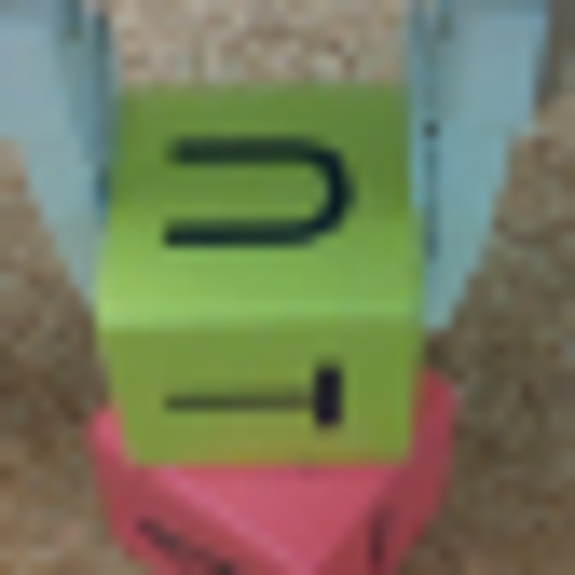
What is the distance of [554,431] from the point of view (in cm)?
22.0

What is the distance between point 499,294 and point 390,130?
85mm

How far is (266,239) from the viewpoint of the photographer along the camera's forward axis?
155mm

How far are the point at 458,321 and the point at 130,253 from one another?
3.39 inches

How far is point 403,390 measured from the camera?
0.552ft

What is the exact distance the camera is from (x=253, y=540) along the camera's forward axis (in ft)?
0.561

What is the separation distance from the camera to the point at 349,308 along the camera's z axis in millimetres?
145

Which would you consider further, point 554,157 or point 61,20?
point 554,157

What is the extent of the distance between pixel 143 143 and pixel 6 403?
0.074m

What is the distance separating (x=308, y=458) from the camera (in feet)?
0.576

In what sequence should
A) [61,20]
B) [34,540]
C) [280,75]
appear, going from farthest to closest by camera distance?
[280,75], [34,540], [61,20]

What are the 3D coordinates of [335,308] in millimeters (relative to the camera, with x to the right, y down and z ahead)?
(5, 2, 146)

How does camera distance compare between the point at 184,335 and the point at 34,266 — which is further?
the point at 34,266

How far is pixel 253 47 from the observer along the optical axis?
26.6 cm

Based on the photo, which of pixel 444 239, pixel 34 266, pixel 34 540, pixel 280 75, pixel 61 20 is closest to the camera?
pixel 61 20

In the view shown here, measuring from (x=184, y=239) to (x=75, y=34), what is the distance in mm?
26

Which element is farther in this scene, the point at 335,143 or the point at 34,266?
the point at 34,266

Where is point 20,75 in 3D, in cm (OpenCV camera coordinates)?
(-2.7, -2.1, 14.5)

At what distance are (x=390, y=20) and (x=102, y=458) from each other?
120 mm

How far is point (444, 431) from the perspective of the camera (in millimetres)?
191

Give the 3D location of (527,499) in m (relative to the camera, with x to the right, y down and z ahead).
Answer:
(0.035, 0.031, 0.213)

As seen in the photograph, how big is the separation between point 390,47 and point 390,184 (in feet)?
0.394

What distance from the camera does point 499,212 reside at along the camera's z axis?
0.802 feet
